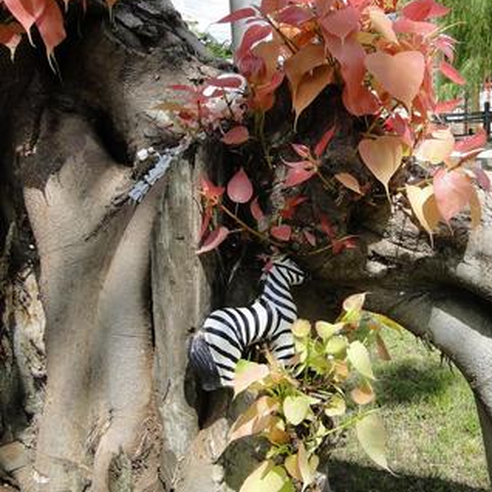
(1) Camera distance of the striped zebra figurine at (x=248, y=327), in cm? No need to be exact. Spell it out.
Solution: one hundred sixty centimetres
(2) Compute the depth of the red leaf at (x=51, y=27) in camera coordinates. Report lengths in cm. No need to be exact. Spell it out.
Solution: one hundred sixty-one centimetres
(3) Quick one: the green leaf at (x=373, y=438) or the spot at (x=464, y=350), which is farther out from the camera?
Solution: the spot at (x=464, y=350)
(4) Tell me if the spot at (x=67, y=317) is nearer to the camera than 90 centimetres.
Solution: no
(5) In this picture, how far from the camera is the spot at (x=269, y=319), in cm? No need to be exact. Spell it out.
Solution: one hundred sixty-three centimetres
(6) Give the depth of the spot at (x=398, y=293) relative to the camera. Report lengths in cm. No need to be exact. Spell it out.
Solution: one hundred seventy-eight centimetres
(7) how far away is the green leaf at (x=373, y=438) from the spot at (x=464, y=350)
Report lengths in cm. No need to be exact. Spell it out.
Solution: thirty-one centimetres
